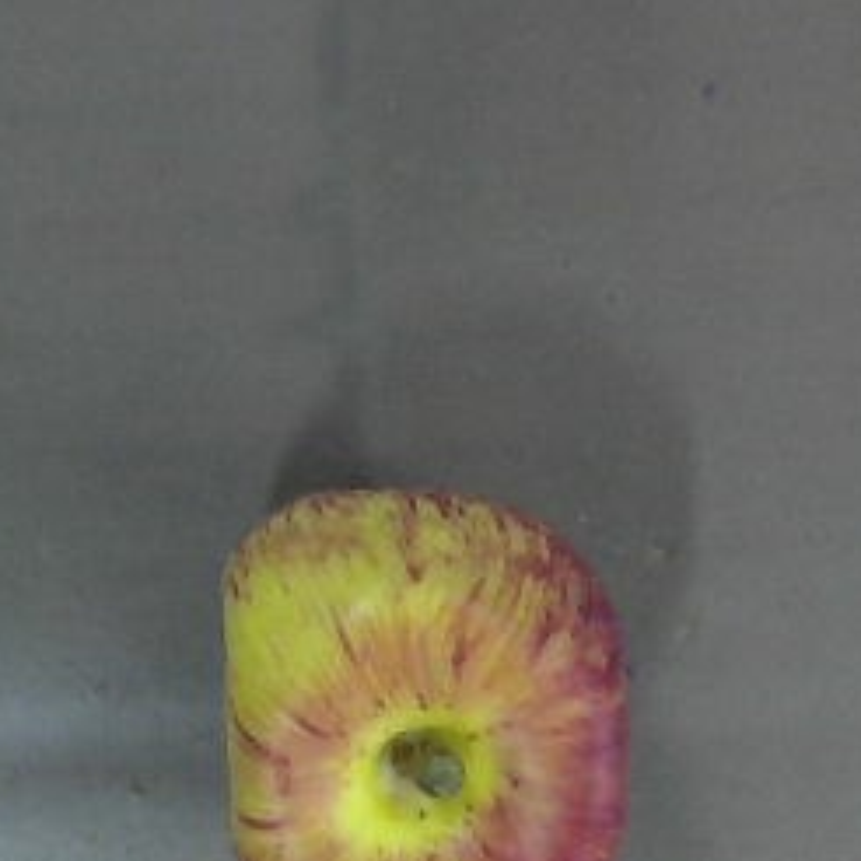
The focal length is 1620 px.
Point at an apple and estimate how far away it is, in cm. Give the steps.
Position in the image: (428, 652)
Endpoints: (229, 726), (624, 726)
Apparent size = 624 - 229 = 395 px
True size ~ 5.5 cm
Depth = focal length * true size / apparent size = 1620 * 5.5 / 395 = 22.6 cm
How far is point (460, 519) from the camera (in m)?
0.230
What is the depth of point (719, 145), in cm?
27.7
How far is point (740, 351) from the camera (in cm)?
28.0
